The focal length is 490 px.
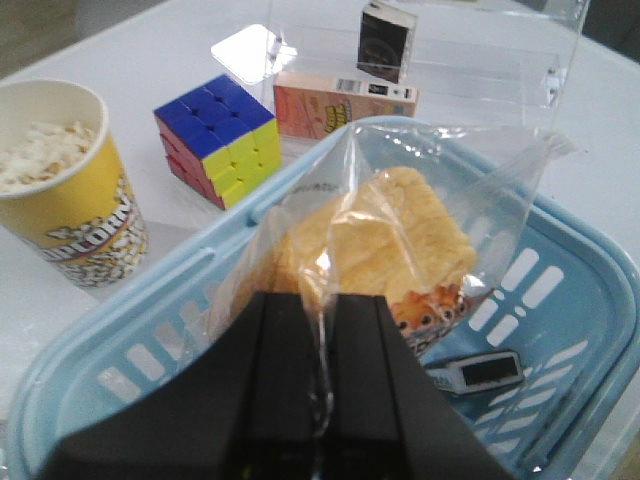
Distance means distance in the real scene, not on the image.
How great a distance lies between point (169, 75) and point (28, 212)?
35.4cm

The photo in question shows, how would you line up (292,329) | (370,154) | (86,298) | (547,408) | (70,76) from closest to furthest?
(292,329), (370,154), (547,408), (86,298), (70,76)

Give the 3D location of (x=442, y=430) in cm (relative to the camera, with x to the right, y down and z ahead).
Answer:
(1.8, 3.1, 7.3)

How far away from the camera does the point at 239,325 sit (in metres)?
0.098

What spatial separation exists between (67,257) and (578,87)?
2.052 ft

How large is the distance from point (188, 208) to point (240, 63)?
9.59 inches

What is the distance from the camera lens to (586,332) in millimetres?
302

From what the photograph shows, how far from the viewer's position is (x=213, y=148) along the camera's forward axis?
1.525 ft

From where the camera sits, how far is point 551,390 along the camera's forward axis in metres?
0.285

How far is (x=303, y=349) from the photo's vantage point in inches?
3.66

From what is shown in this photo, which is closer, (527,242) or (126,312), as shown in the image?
(126,312)

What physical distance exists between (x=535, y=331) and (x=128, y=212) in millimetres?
350

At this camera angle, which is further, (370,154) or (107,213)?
(107,213)

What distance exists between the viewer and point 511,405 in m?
0.329

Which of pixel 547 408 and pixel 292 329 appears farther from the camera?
pixel 547 408

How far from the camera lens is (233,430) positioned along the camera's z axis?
68 mm

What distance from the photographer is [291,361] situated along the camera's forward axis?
0.292ft

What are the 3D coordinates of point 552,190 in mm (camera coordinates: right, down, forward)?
(258, -30, 549)

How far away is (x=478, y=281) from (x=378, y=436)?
3.91 inches

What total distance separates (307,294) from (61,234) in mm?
340

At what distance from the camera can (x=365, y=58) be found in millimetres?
529

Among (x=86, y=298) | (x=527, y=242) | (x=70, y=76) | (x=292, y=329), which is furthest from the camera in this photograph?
(x=70, y=76)

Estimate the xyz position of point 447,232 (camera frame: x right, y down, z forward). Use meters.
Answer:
(0.040, 0.005, 0.156)
